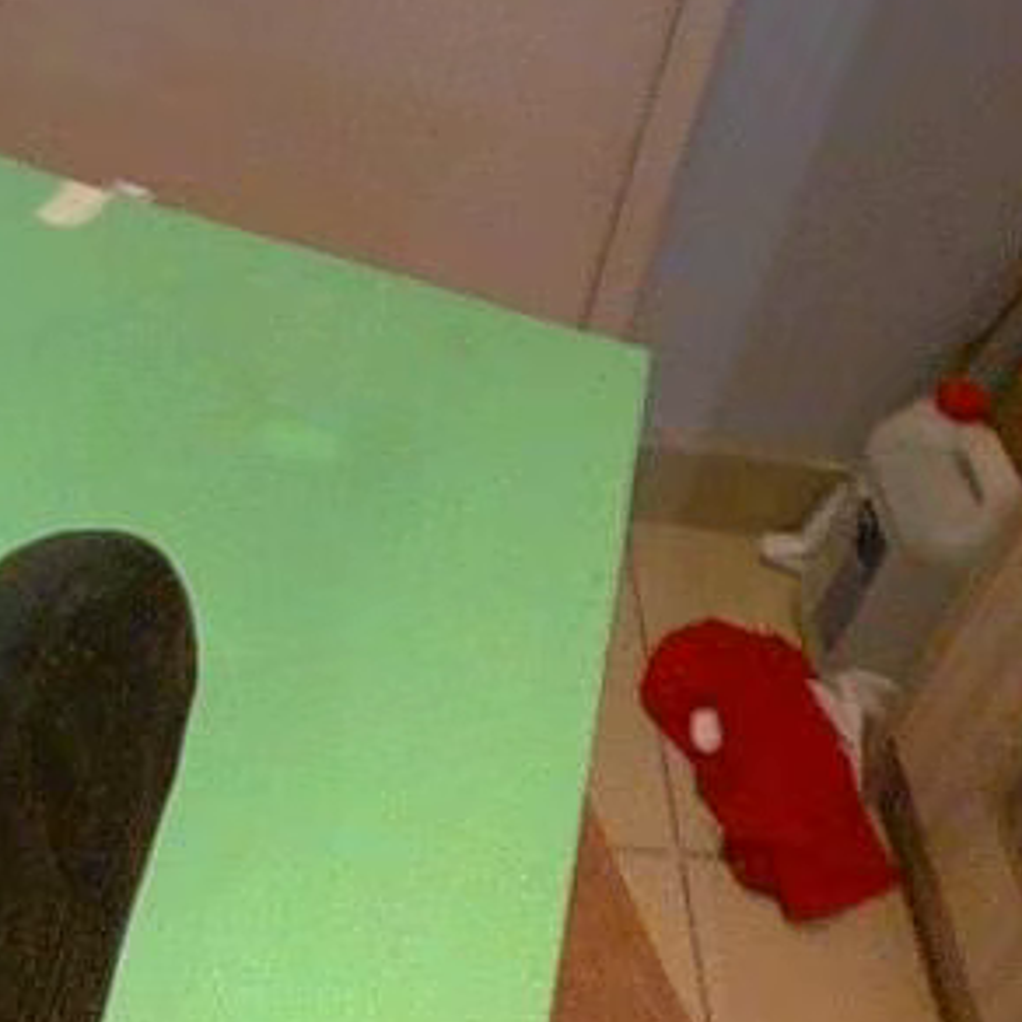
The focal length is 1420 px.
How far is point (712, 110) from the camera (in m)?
1.034
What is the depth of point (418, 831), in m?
0.368
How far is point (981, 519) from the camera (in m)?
1.002
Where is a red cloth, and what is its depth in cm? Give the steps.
Location: (806, 845)
Opposite edges: (697, 625), (837, 907)
Size in the image = sqrt((837 - 697)^2 + (907 - 625)^2) = 315 px
Physical size ≈ 23.8 cm
Depth = focal length * physical size / size in the image = 1420 * 23.8 / 315 = 107.3 cm
